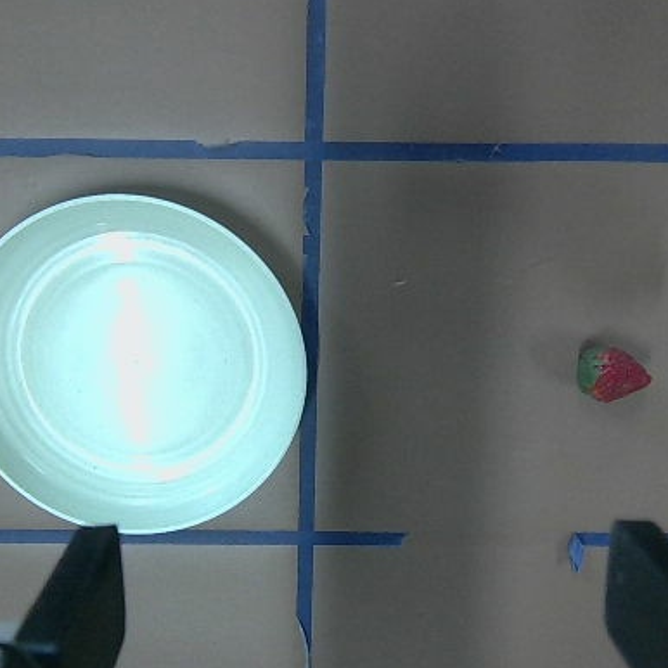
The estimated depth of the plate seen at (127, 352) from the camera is 47 centimetres.
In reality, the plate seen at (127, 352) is 20 centimetres wide.
